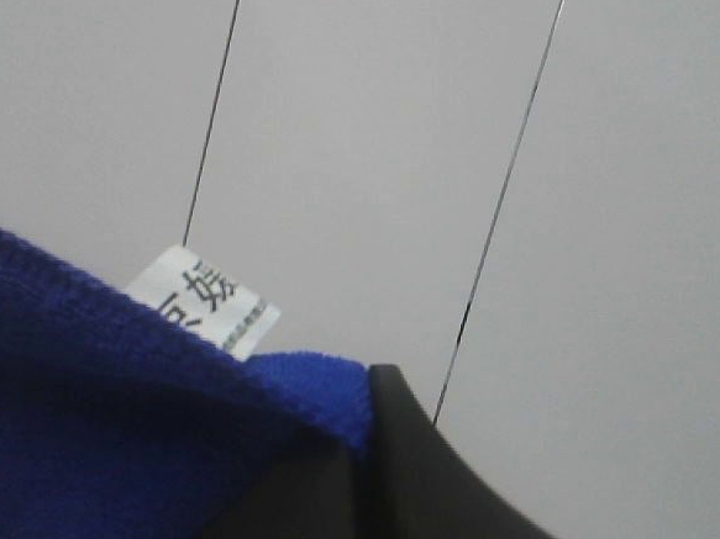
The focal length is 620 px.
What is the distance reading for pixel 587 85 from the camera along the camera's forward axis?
0.549 metres

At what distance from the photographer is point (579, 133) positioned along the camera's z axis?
55.7cm

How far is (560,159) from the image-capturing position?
561mm

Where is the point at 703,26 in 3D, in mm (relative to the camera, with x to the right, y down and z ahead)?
(303, -215, 544)

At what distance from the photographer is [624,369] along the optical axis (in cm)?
59.1

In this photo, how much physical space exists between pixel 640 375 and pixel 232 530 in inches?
23.56

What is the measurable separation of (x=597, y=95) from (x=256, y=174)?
31.8cm

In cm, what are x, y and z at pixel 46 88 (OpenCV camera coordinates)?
(-29.3, -17.0, 57.9)

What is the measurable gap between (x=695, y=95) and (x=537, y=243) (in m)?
0.189

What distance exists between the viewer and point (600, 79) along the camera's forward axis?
54.7 centimetres

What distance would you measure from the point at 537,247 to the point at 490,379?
0.136m

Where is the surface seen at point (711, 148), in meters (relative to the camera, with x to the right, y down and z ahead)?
(0.317, -0.109, 0.559)

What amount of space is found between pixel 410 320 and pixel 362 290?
0.055 m

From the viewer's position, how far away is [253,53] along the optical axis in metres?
0.559

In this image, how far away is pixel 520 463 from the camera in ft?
2.022

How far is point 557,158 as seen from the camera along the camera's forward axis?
1.840 feet

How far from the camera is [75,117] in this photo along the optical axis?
1.913 feet

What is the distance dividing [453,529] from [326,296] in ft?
1.752
